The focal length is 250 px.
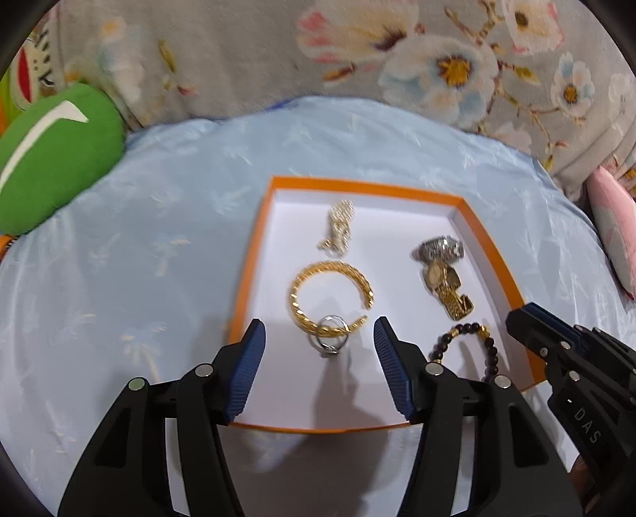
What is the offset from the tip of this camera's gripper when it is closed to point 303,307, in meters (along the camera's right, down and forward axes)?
(-0.010, -0.001, 0.035)

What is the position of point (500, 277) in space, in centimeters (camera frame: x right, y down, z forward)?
(16.1, 1.7, 17.2)

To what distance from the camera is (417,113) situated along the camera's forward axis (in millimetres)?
359

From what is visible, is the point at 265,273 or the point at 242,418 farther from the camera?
the point at 265,273

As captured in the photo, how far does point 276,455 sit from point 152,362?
0.098 m

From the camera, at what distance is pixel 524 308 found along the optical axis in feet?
0.375

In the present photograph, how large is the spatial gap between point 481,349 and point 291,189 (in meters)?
0.221

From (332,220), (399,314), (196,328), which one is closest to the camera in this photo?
(196,328)

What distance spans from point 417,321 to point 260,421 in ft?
0.413

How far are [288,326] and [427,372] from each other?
0.331 feet

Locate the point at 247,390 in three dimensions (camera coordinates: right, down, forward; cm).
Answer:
(-2.8, 5.1, 8.2)

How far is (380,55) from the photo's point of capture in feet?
0.905

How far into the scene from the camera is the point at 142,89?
276 mm

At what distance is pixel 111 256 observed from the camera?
0.581 feet

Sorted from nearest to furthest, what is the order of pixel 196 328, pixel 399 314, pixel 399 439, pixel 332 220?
1. pixel 399 439
2. pixel 196 328
3. pixel 399 314
4. pixel 332 220

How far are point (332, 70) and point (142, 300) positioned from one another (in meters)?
0.402

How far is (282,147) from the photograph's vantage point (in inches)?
11.96

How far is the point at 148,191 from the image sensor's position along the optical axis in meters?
0.241

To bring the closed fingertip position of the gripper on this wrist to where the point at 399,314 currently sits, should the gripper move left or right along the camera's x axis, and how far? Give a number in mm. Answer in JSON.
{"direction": "right", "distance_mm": 59}

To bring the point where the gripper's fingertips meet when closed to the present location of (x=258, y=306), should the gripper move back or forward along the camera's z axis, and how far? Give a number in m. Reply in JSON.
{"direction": "forward", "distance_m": 0.031}

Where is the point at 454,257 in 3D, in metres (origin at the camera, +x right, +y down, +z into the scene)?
(0.126, -0.001, 0.201)

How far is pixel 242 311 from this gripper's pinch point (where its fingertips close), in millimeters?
43

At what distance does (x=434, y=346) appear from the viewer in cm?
15.0

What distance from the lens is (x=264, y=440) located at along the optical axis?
104 millimetres

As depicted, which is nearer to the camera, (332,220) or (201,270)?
(201,270)

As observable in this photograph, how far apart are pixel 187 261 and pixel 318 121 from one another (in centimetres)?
27.4

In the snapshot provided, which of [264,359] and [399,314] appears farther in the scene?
[399,314]
